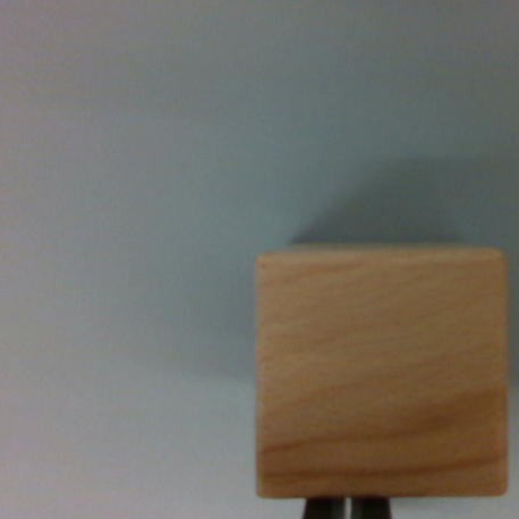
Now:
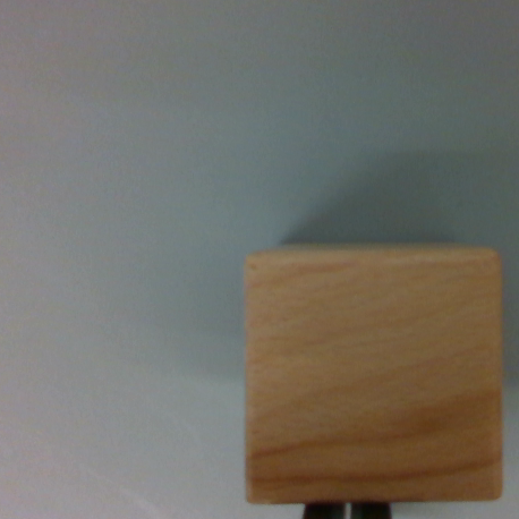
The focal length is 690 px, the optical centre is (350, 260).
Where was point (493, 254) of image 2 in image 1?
moved
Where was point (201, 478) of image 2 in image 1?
[221, 276]
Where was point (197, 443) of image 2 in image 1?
[218, 241]
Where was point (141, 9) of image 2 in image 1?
out of view
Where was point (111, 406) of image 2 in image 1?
[132, 203]
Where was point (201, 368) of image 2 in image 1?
[220, 166]
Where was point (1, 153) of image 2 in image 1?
out of view
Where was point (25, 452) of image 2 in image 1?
[46, 249]
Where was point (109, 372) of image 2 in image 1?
[130, 169]
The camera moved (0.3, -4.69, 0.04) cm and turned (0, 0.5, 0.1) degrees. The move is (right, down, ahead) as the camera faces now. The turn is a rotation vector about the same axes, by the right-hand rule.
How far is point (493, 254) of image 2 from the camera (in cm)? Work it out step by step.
Match in image 1: it moved, so can't triangulate
Estimated depth ≈ 11.4 cm
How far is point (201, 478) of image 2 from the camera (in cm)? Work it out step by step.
Match in image 1: (221, 276)
Lens distortion: small
With the camera's turn undone = (221, 276) rotated by (0, -0.5, -0.1) degrees = (215, 276)
Disparity in y = 276 - 478 = -202 px
Pixels from centre = 276 - 260 = 16 px
Depth = (focal length · move down - pixels from centre · move ahead) / disparity = (690 · (-4.69) - 16 · 0.04) / (-202) = (-3236.1 - 0.64) / (-202) = -3236.74 / (-202) = 16.0 cm
